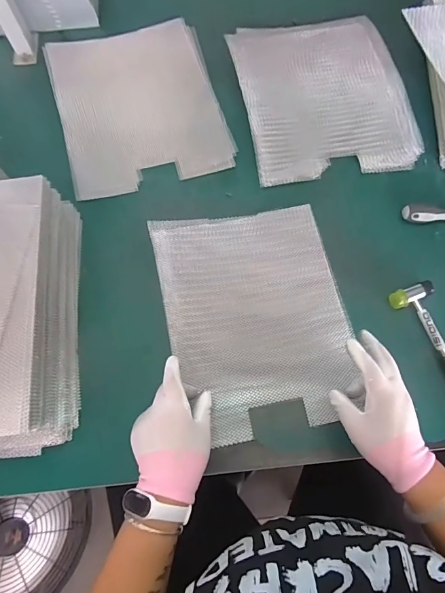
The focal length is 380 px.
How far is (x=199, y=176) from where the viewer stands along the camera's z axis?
65.0cm

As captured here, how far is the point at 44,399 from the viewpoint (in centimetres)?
45.4

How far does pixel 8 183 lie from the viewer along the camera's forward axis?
0.538m

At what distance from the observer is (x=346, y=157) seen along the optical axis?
630 millimetres

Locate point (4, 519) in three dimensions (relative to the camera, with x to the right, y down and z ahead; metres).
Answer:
(-0.487, 0.505, 0.852)

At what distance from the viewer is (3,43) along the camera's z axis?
77.8 cm

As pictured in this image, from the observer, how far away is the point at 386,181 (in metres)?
0.619

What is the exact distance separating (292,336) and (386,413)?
0.169 metres

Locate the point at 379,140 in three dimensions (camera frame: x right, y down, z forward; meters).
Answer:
(0.259, -0.252, 0.632)

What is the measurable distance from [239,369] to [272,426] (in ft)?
0.286

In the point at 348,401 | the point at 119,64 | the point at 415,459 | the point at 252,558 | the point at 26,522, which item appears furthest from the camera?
the point at 26,522

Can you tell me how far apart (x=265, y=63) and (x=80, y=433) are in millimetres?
654

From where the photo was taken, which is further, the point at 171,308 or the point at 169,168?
the point at 169,168

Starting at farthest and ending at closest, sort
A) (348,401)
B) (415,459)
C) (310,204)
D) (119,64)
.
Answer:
(119,64) → (310,204) → (348,401) → (415,459)

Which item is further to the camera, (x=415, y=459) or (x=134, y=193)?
(x=134, y=193)

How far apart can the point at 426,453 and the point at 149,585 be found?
326 millimetres

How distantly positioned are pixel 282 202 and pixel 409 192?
203 millimetres

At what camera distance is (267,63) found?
2.235 feet

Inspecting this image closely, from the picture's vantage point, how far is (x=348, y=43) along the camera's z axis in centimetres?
71.0

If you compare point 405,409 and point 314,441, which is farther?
point 314,441

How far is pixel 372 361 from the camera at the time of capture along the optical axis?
1.384ft

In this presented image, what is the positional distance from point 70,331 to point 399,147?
587 millimetres

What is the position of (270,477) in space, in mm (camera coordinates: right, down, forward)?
(138, 524, 1041)
